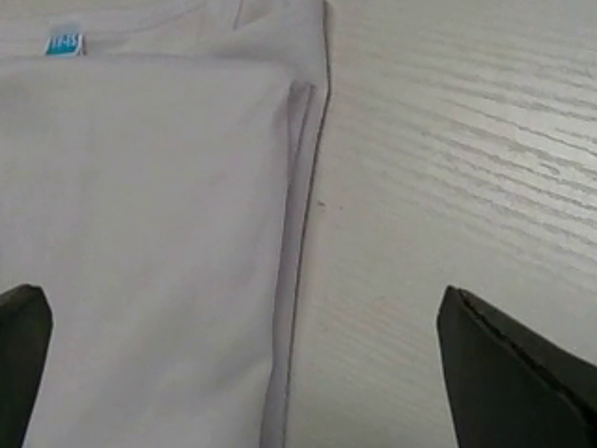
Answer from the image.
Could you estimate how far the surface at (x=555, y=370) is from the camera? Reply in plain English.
That's 4.0 in.
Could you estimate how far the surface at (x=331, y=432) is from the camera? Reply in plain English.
That's 10.5 in.
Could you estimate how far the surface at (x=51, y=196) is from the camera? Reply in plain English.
That's 13.2 in.
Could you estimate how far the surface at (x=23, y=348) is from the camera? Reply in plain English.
That's 5.3 in.
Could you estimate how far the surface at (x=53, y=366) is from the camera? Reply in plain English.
That's 12.8 in.
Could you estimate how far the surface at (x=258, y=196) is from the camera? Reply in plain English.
That's 11.4 in.
